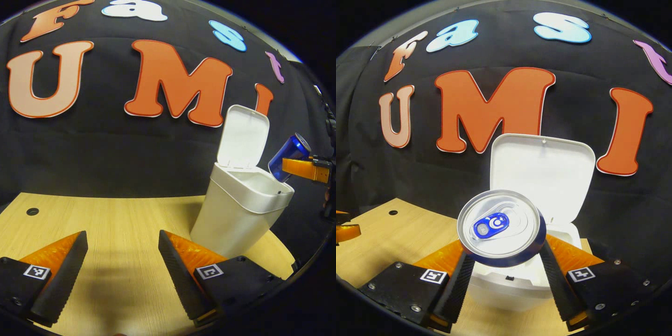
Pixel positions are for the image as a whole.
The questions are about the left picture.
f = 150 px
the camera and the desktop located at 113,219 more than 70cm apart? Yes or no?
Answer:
no
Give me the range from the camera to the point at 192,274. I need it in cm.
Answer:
It's about 7.4cm away.
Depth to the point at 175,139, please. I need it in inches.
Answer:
The point at 175,139 sits about 19.7in away.
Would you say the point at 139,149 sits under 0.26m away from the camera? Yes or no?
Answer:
no
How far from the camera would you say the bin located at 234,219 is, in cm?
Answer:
It's about 29.0cm away.
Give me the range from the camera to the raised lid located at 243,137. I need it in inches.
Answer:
16.6in from the camera.
